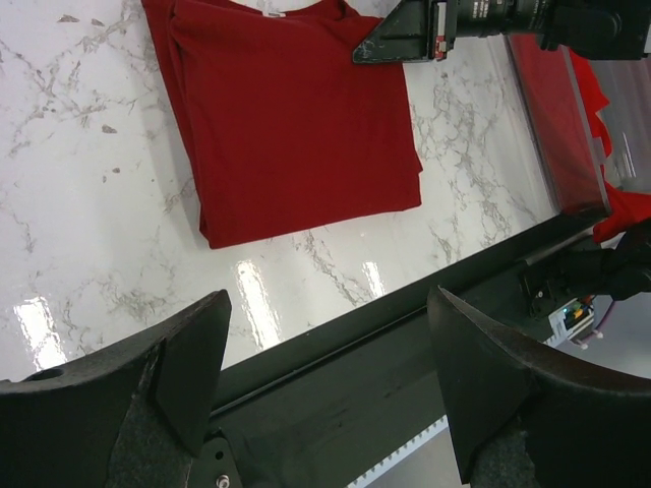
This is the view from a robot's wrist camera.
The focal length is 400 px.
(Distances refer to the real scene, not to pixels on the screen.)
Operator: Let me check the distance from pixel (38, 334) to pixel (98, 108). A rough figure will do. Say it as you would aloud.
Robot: eighteen centimetres
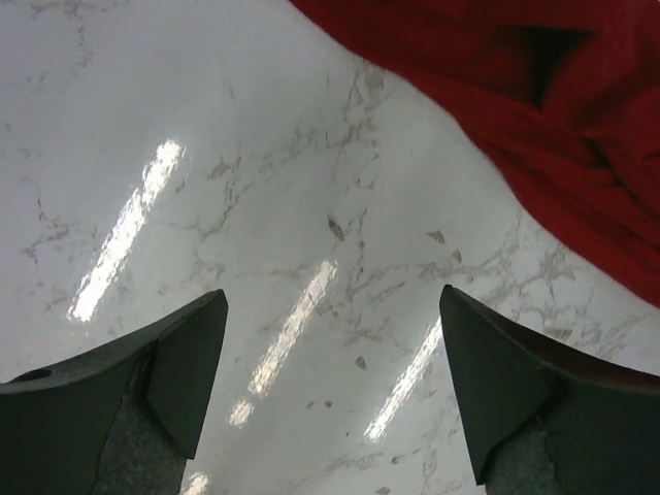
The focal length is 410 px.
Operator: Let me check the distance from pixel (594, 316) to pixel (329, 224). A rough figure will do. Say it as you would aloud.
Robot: twenty-one centimetres
